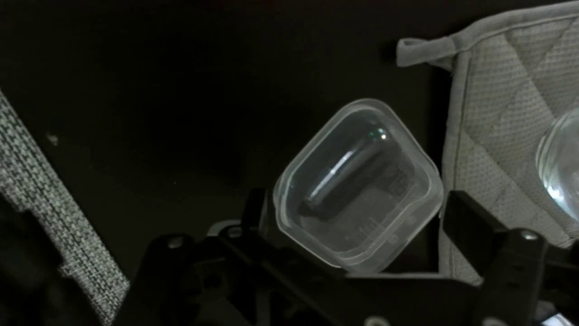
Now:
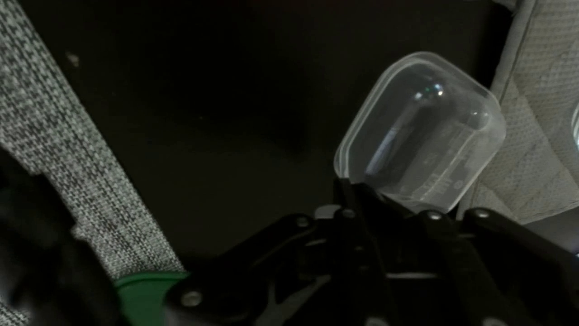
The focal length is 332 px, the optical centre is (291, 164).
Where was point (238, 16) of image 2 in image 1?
[203, 91]
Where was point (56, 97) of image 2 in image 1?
[35, 174]
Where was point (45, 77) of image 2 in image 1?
[25, 157]
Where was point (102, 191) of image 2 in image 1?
[78, 260]
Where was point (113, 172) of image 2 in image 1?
[90, 241]
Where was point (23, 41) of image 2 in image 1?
[7, 127]
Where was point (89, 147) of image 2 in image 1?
[66, 219]
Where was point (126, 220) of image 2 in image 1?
[103, 288]
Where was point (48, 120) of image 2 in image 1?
[27, 195]
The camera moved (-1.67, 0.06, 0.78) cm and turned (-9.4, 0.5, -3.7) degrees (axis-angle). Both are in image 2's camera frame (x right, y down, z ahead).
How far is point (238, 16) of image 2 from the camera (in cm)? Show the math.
In image 1: (203, 91)
Lens distortion: small
Without the rotation = (203, 91) rotated by (9.4, -0.5, 3.7) degrees = (202, 25)
Disparity in x = 202 − 238 = -36 px
Pixels from centre = 202 − 291 = -89 px
Depth = (focal length × move right − pixels from centre × move ahead) / disparity = (332 × (-1.67) − (-89) × 0.78) / (-36) = (-554.44 − (-69.42)) / (-36) = -485.02 / (-36) = 13.5 cm
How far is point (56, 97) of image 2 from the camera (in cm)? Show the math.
In image 1: (35, 174)
Lens distortion: small
Without the rotation = (35, 174) rotated by (9.4, -0.5, 3.7) degrees = (29, 102)
Disparity in x = 29 − 56 = -27 px
Pixels from centre = 29 − 291 = -262 px
Depth = (focal length × move right − pixels from centre × move ahead) / disparity = (332 × (-1.67) − (-262) × 0.78) / (-27) = (-554.44 − (-204.36)) / (-27) = -350.08 / (-27) = 13.0 cm
